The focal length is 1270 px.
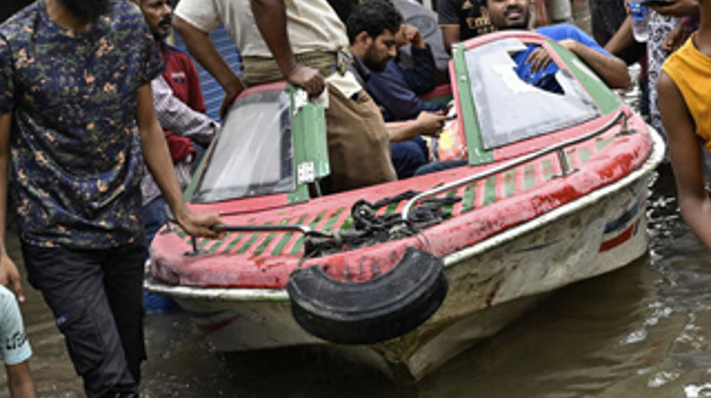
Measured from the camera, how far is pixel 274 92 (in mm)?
6311

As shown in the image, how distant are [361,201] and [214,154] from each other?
1.18 metres

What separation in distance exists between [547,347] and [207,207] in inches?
69.3

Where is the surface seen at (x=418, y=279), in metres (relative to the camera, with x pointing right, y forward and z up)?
(0.23, 4.70, -0.29)

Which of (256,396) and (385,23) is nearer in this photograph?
(256,396)

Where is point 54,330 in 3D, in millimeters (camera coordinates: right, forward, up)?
(-1863, 7962, -806)

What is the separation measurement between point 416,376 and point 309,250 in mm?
722

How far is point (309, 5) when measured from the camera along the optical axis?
608 centimetres

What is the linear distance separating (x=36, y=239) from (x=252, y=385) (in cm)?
164

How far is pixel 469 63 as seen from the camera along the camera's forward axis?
669 cm

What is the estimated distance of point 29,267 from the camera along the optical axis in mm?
4997

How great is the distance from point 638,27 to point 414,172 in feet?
4.81

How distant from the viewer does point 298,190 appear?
604 centimetres

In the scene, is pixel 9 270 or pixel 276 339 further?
pixel 276 339

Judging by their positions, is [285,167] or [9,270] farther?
[285,167]

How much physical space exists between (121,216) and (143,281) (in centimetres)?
51

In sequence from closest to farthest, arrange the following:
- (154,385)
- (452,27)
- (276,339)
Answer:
(276,339)
(154,385)
(452,27)

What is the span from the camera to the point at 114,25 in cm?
493

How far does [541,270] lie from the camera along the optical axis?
5521mm

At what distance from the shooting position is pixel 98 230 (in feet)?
16.3

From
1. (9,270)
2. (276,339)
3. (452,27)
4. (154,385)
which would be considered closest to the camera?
(9,270)

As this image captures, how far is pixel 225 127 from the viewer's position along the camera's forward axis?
21.3ft

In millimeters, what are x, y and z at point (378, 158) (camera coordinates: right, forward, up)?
(117, 6337, 201)
